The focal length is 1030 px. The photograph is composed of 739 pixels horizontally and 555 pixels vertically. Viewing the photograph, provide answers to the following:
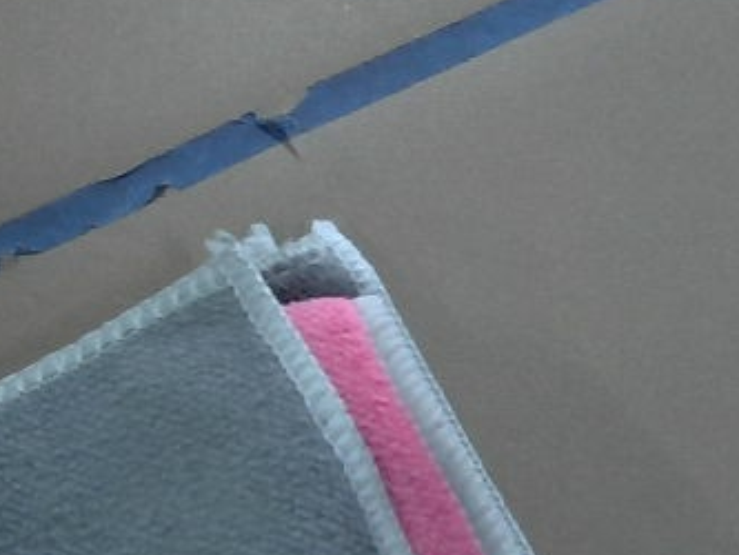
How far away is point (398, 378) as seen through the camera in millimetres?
203

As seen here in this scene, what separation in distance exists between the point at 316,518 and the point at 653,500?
2.82 inches

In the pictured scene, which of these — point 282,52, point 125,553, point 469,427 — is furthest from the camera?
point 282,52

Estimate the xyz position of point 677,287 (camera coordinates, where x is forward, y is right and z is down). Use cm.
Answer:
(22.6, 6.8, 0.2)

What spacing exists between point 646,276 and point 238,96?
0.331ft

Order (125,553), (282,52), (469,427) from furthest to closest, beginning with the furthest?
(282,52) → (469,427) → (125,553)

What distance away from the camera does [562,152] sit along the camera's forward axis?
0.772ft

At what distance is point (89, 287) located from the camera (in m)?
0.226

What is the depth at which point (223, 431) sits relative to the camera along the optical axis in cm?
19.9

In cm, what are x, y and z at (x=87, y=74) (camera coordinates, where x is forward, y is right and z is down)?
(24.0, -6.5, -4.7)

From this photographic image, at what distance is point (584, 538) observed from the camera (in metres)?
0.211

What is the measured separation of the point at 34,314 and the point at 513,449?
107 mm

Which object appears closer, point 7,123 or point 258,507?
point 258,507

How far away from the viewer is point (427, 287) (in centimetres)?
22.6

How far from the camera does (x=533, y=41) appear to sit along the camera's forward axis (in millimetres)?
243

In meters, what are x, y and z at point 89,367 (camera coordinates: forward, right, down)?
(0.204, -0.055, 0.018)

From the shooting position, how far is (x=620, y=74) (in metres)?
0.240

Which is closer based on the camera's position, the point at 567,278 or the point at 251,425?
the point at 251,425

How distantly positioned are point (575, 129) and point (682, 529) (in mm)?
91

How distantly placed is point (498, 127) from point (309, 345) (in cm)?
7.1

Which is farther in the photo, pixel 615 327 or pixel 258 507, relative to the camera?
pixel 615 327

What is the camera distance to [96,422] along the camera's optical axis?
0.200 m

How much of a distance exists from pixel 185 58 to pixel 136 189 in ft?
0.111
